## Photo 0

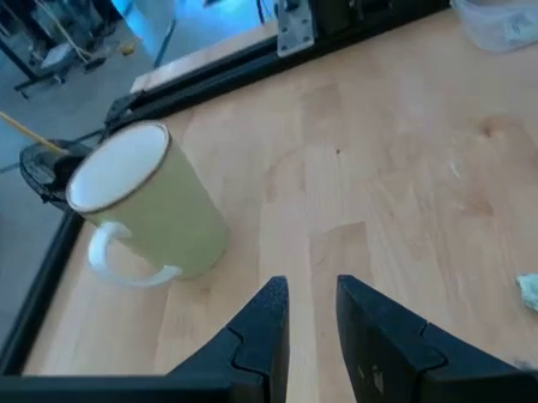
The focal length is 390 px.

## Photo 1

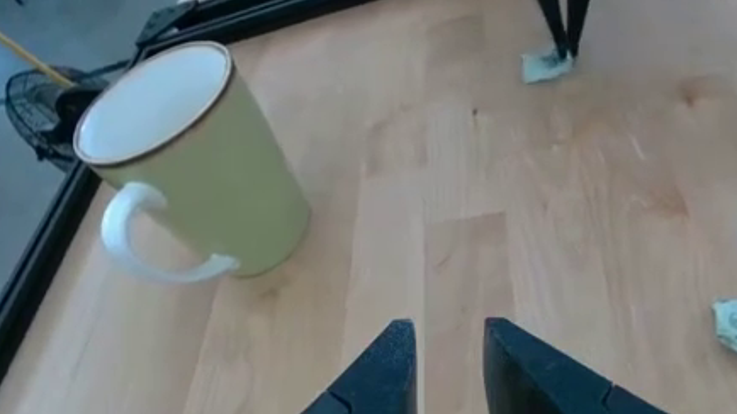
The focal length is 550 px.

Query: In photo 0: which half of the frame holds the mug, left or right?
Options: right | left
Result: left
